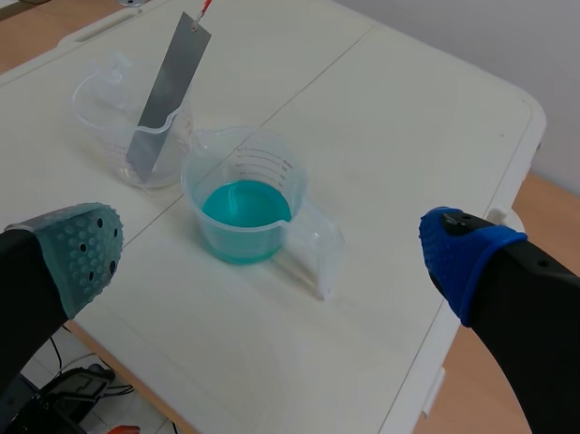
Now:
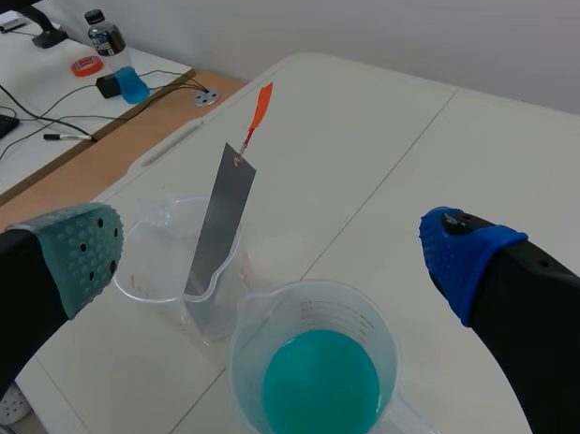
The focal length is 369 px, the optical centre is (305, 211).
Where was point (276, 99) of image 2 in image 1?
[216, 3]
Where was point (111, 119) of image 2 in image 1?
[16, 0]
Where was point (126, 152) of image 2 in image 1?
[36, 41]
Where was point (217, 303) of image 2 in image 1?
[164, 152]
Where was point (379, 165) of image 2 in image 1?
[304, 72]
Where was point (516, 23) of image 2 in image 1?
out of view
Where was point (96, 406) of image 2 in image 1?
hidden
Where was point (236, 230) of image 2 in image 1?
[187, 88]
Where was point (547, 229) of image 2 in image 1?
[424, 134]
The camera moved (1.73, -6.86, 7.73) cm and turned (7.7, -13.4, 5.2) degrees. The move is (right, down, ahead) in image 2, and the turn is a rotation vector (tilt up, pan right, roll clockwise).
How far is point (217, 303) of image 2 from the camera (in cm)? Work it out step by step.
Match in image 1: (164, 152)
Lens distortion: small
Corrected for the turn = (164, 152) rotated by (-7.7, 13.4, -5.2) degrees = (255, 213)
Shift in y = 213 - 303 = -90 px
Pixels from centre = 213 - 211 = 2 px
Depth = (focal length * move down - pixels from centre * move ahead) / shift = (369 * (-6.86) - 2 * 7.73) / (-90) = (-2531.34 - 15.46) / (-90) = -2546.8 / (-90) = 28.3 cm
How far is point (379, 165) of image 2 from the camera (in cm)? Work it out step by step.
Match in image 1: (304, 72)
Lens distortion: small
Corrected for the turn = (304, 72) rotated by (-7.7, 13.4, -5.2) degrees = (380, 121)
Shift in y = 121 - 165 = -44 px
Pixels from centre = 121 - 211 = -90 px
Depth = (focal length * move down - pixels from centre * move ahead) / shift = (369 * (-6.86) - (-90) * 7.73) / (-44) = (-2531.34 - (-695.7)) / (-44) = -1835.64 / (-44) = 41.7 cm
